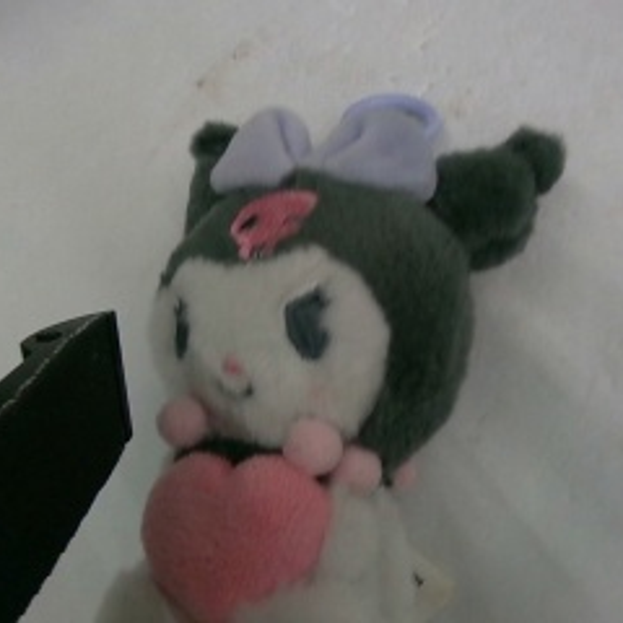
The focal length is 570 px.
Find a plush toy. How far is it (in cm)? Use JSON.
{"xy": [312, 320], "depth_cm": 9.2}
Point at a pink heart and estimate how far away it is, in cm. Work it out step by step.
Position in the image: (234, 520)
Opposite edges: (144, 538), (323, 538)
Span in pixels = 323 − 144 = 179 px
Physical span ≈ 2.6 cm
Distance = focal length × physical span ÷ span in pixels = 570 × 2.6 ÷ 179 = 8.3 cm
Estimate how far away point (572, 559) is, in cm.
11.7
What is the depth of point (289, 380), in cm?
9.2
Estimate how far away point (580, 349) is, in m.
0.131
